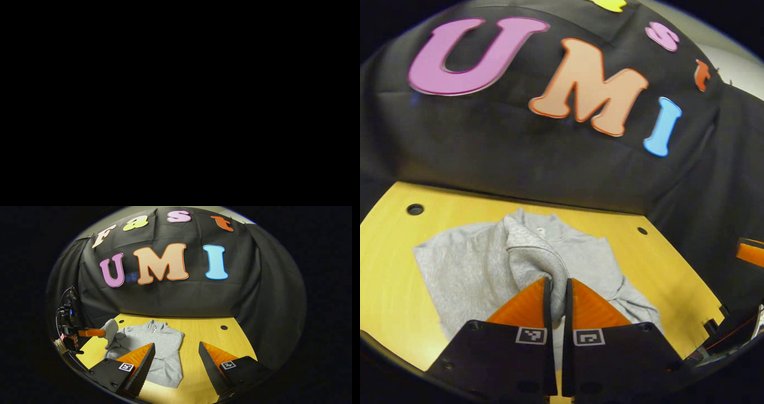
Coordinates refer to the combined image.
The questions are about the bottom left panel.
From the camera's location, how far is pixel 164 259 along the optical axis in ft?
1.661

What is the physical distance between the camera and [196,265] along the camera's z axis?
526 mm

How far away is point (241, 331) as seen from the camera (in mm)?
502

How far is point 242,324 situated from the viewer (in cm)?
67.4

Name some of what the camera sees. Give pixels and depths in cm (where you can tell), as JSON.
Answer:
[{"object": "sleeve cuff", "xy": [110, 330]}, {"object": "grey zip-neck sweatshirt", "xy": [159, 343], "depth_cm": 42.7}, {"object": "yellow wooden worktop", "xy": [209, 335], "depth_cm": 49.1}]

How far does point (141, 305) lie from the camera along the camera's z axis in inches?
26.98

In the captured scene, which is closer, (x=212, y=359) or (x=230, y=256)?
(x=212, y=359)

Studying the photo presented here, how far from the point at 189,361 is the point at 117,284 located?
778mm

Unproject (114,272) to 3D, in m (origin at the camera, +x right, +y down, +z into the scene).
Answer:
(-0.510, -0.319, 0.534)

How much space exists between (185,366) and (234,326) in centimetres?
50.1

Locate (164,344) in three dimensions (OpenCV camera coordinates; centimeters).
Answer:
(-6.0, 22.1, 42.0)

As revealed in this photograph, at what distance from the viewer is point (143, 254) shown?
48.2cm

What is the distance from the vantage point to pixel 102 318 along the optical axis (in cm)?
68.4

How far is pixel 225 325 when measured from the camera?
580 mm

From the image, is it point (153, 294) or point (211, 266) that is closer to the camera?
point (211, 266)

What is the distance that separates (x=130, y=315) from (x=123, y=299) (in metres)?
0.194

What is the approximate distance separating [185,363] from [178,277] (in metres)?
0.581
